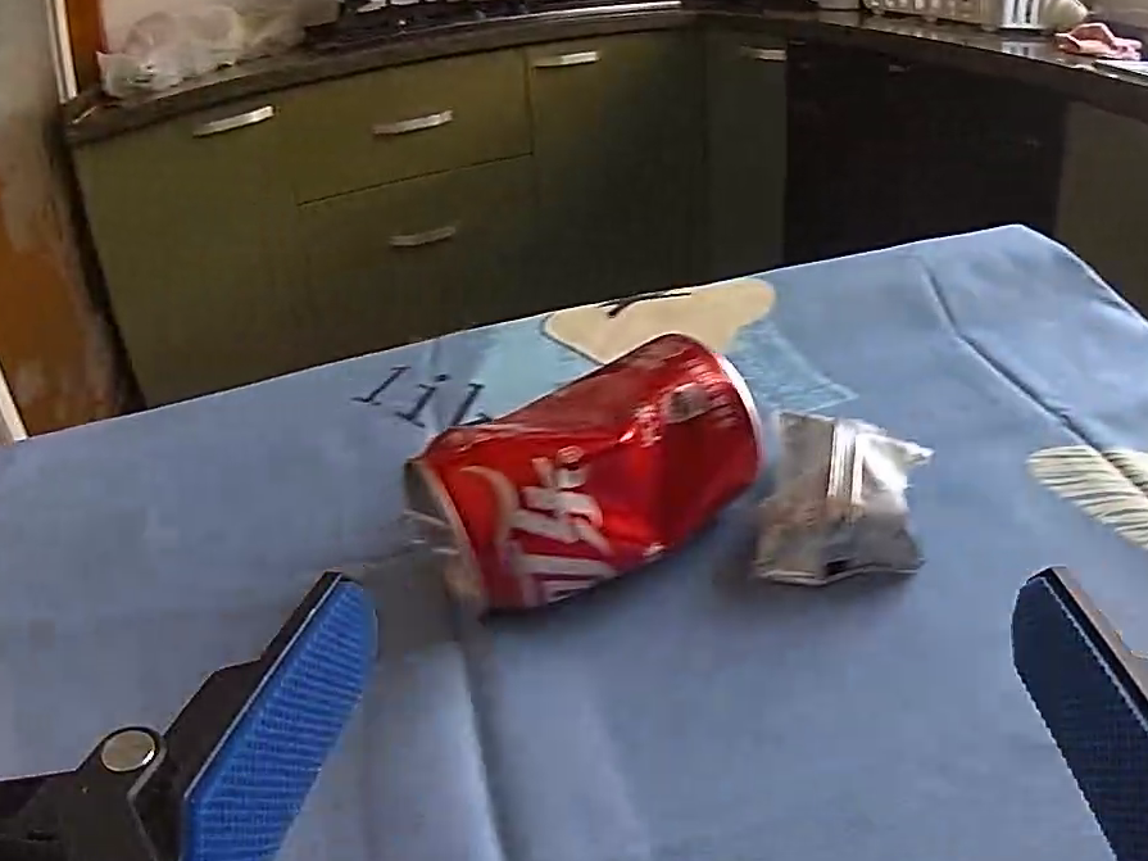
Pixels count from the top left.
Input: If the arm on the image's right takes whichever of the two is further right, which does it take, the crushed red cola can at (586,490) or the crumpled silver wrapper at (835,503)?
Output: the crumpled silver wrapper
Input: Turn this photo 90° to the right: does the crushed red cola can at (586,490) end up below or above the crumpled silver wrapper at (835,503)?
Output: above
